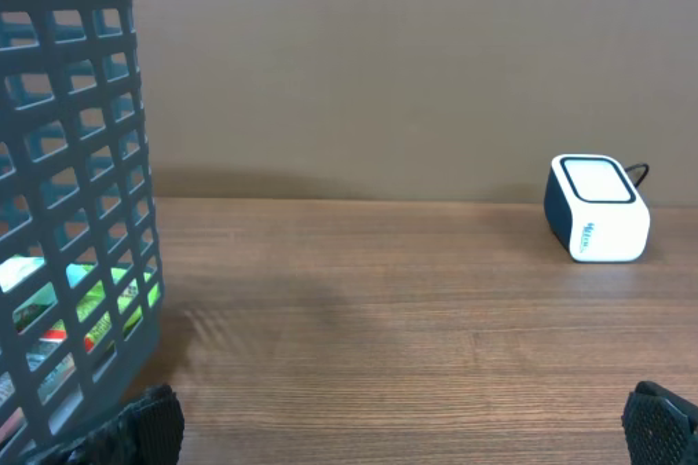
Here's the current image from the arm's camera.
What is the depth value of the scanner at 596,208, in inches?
18.8 inches
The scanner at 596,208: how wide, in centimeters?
11.5 centimeters
